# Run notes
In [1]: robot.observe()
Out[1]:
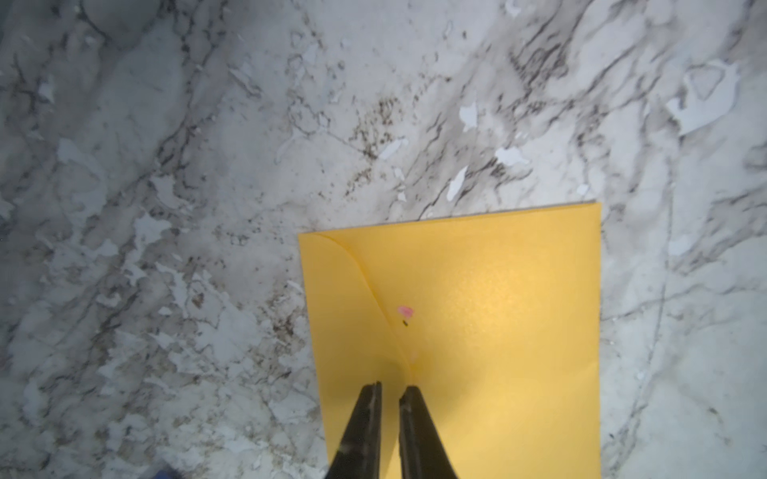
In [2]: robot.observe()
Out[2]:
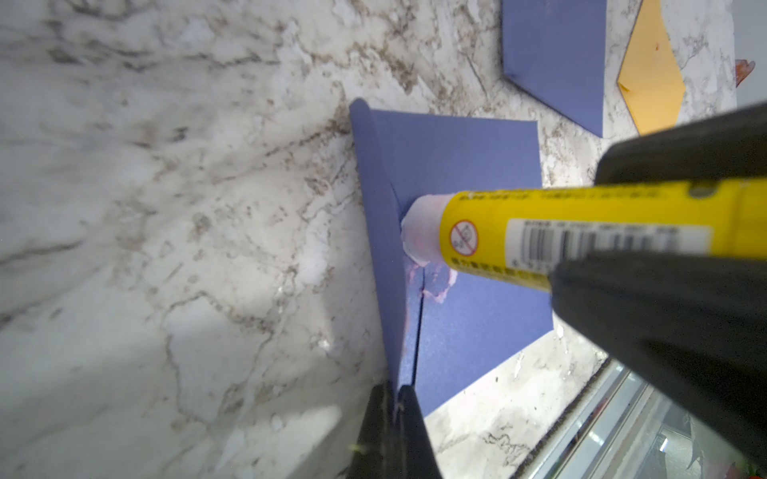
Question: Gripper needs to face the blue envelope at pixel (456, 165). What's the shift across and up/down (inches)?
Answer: 1.1 inches right and 2.6 inches up

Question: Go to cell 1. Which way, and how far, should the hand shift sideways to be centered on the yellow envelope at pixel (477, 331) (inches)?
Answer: 1.3 inches right

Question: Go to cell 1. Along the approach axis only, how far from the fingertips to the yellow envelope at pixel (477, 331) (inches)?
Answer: 0.5 inches

